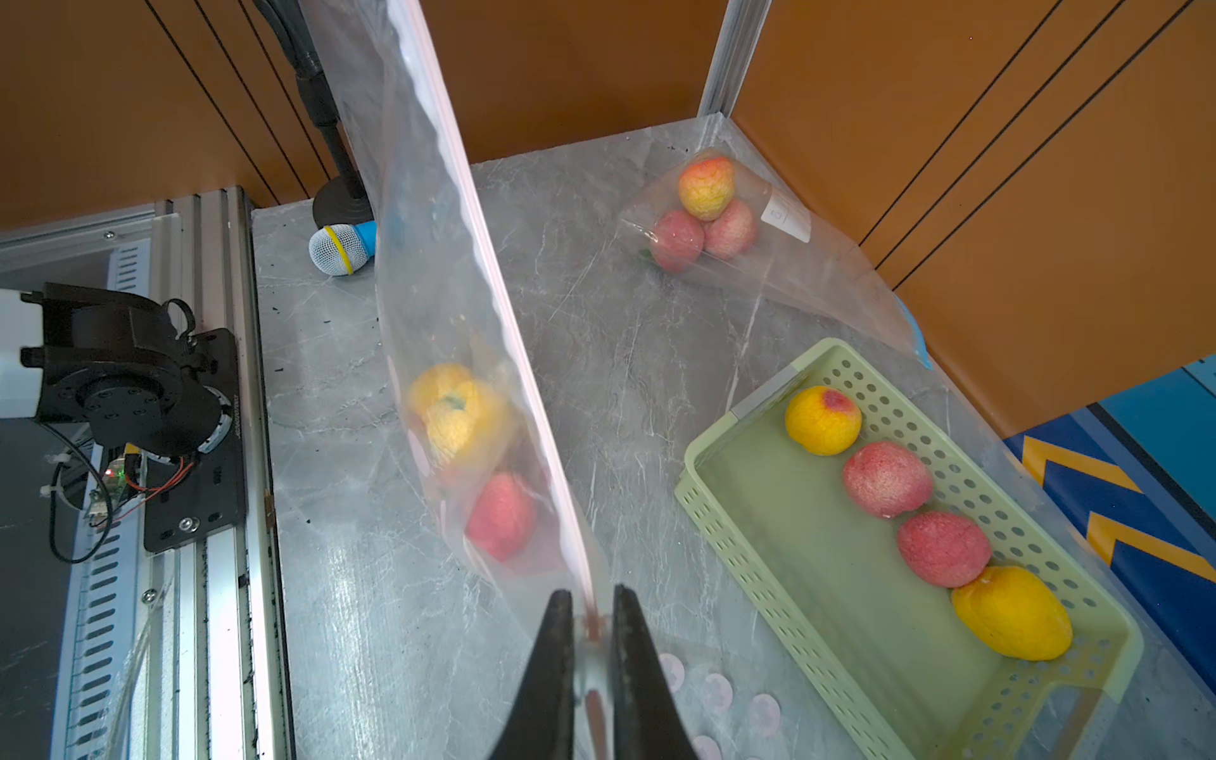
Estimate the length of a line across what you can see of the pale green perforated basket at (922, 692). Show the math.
Physical size ≈ 21.7 cm
Edge pixels: (811, 682), (999, 489)
Apparent size = √((999 − 811)² + (682 − 489)²) = 269 px
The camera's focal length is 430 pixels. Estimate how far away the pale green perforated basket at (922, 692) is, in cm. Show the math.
Distance = focal length × physical size ÷ apparent size = 430 × 21.7 ÷ 269 = 34.7 cm
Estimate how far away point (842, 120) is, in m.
0.559
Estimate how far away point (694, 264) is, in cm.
51.4
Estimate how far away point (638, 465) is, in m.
0.422
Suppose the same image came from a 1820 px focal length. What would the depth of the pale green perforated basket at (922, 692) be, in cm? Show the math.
Distance = focal length × physical size ÷ apparent size = 1820 × 21.7 ÷ 269 = 146.8 cm
